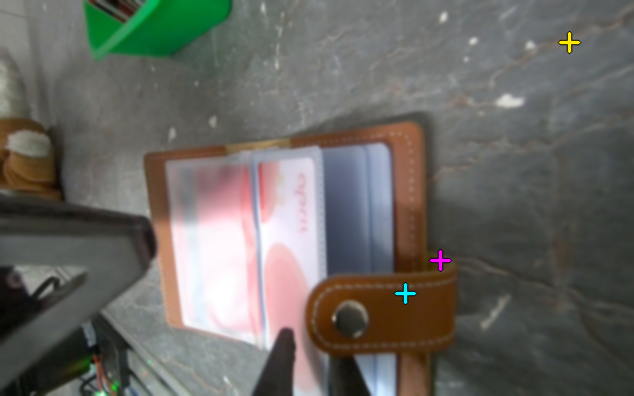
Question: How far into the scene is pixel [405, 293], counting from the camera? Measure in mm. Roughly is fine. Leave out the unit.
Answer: 77

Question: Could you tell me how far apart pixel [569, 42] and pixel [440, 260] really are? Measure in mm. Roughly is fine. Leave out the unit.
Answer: 65

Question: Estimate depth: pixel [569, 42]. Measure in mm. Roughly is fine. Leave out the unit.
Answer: 68

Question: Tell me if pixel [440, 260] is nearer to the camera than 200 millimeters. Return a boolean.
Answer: true

